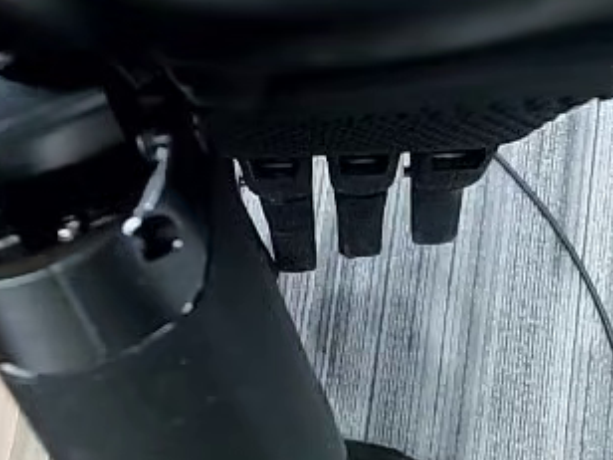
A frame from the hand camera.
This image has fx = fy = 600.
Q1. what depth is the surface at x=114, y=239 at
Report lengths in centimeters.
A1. 6.1

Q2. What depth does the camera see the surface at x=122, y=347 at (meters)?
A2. 0.065

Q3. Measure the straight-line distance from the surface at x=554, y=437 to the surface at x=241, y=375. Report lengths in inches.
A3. 21.2

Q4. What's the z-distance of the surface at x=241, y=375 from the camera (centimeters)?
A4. 7.5

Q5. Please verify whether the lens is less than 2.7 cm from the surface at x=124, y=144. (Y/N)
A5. N

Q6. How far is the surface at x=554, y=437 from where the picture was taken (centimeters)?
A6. 53.1

